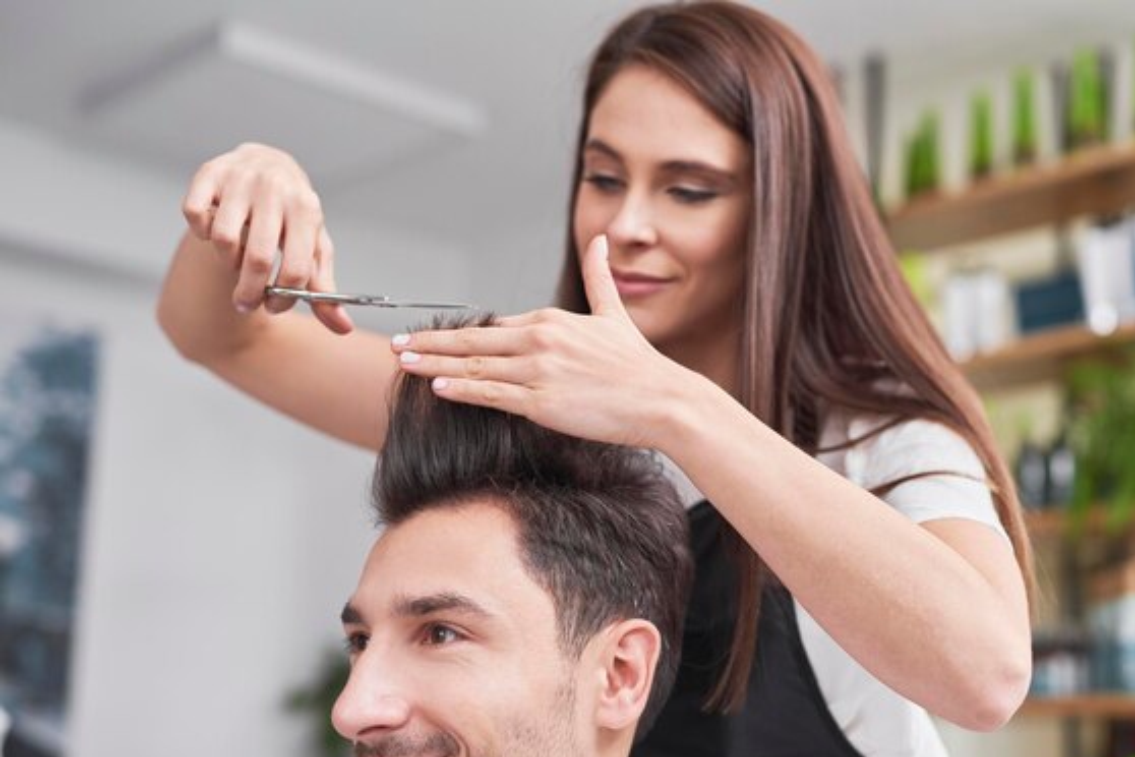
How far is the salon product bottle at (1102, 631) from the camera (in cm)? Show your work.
Endpoints: (1101, 572), (1103, 690)
Real size ≈ 32.5 cm
Size in the image = √((1103 − 1101)² + (690 − 572)²) = 118 px
Focal length ≈ 1560 px
Depth = focal length × real size / size in the image = 1560 × 32.5 / 118 = 429.7 cm
